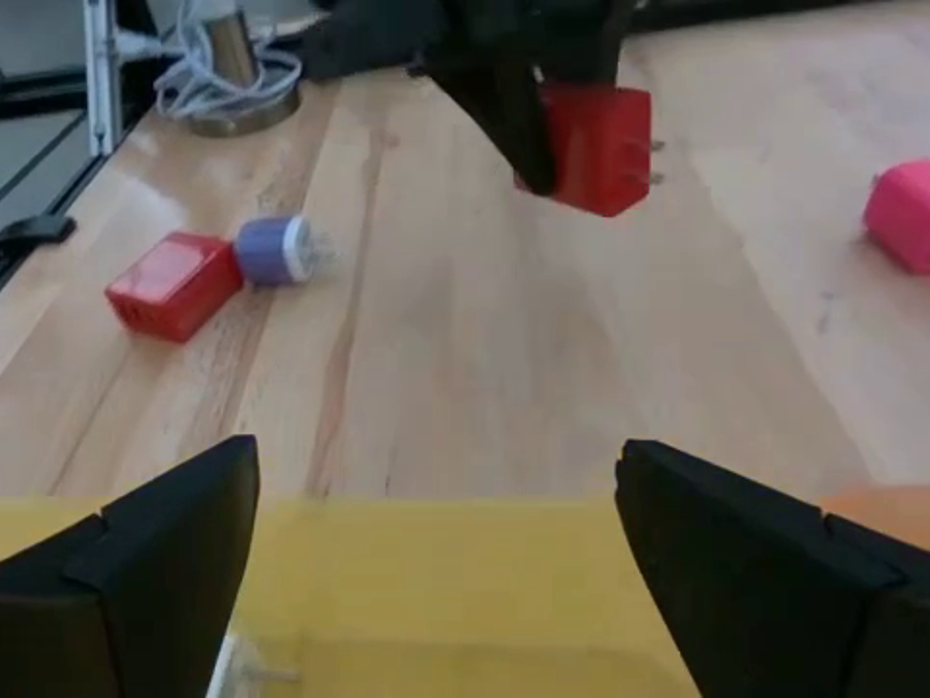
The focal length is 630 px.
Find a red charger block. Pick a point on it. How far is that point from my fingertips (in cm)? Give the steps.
Where the fingertips would meet: at (435, 460), depth ~ 10.9 cm
Red charger block: at (183, 280), depth ~ 30.9 cm
Ahead = object depth - fingertip depth = 30.9 - 10.9 = 20.0 cm
Right of the fingertips ~ -10.5 cm
Down from the fingertips ~ -5.5 cm
Distance = sqrt(ahead**2 + right**2 + down**2) = sqrt(20.0**2 + (-10.5)**2 + (-5.5)**2) = 23.2 cm
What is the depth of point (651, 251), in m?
0.31
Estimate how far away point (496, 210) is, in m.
0.36
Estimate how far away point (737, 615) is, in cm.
7.5
